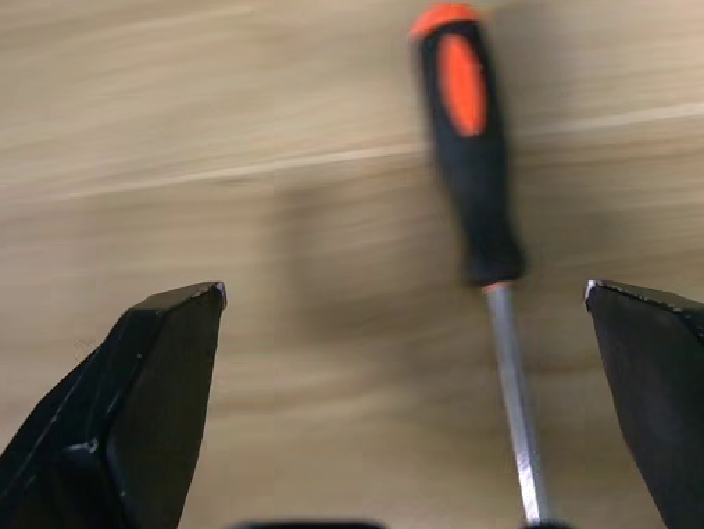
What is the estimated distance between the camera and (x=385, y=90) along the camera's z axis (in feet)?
0.601

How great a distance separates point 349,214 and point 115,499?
12.0cm

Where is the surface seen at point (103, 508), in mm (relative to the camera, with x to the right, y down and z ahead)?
(-28, 28, 63)

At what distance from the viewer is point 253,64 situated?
0.197 m

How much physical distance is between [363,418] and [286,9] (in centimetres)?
14.9

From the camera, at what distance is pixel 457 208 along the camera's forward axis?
156mm

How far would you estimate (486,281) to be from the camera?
0.151 meters

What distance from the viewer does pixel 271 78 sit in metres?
0.193

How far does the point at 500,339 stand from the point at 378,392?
3.7 centimetres

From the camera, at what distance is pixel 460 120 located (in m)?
0.155

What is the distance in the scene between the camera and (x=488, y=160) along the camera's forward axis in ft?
0.509

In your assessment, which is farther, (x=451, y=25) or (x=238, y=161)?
(x=238, y=161)

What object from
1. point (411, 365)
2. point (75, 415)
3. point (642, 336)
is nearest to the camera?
point (75, 415)

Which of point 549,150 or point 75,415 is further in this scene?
point 549,150

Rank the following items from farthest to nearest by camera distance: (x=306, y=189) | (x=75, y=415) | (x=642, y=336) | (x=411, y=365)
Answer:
(x=306, y=189) → (x=411, y=365) → (x=642, y=336) → (x=75, y=415)

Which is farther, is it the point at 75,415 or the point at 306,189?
the point at 306,189

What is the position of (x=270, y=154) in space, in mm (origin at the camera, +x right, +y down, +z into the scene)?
(-27, -37, 183)

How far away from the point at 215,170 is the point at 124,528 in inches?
5.39

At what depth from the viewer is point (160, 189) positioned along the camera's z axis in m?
0.187

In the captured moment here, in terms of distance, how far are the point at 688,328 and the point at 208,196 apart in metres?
0.147

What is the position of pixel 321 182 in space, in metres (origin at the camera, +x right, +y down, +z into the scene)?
(-0.010, -0.027, 0.177)

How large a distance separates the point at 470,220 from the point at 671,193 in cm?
6.3

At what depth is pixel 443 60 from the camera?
6.25 inches
